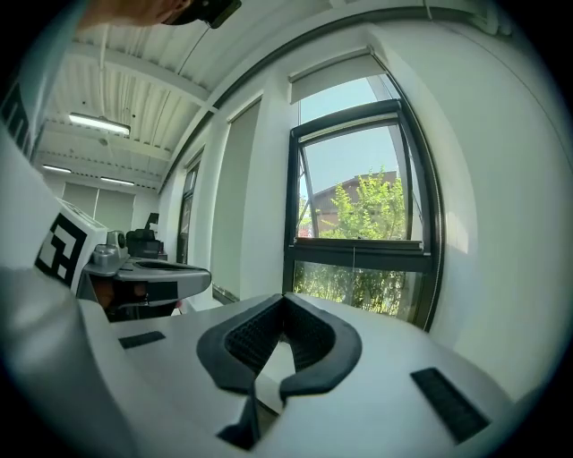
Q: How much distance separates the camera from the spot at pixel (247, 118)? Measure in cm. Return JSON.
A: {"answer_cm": 115.4}
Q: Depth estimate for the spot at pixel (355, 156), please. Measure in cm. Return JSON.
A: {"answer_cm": 74.9}
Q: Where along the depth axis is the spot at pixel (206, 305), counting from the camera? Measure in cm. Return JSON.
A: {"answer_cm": 110.3}
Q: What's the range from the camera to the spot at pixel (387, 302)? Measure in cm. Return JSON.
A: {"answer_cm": 56.3}
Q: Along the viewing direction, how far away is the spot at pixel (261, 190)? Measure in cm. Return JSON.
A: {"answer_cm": 63.4}
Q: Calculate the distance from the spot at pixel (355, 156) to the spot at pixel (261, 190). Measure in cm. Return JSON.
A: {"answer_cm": 63.7}
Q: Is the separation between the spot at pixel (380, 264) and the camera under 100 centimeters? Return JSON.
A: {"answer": true}
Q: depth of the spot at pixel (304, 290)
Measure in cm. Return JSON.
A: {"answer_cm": 84.4}
